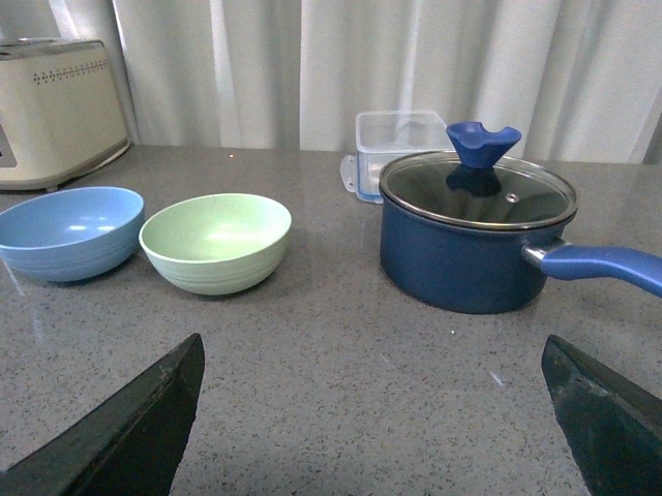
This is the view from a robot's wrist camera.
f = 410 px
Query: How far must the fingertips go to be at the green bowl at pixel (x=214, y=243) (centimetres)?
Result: Roughly 34.2 centimeters.
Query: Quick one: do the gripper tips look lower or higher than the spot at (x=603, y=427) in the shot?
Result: Higher.
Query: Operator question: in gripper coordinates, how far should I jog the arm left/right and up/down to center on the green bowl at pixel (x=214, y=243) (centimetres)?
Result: Left 12.7 centimeters, down 13.0 centimeters.
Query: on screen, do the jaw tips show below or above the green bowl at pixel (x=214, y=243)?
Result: Below.
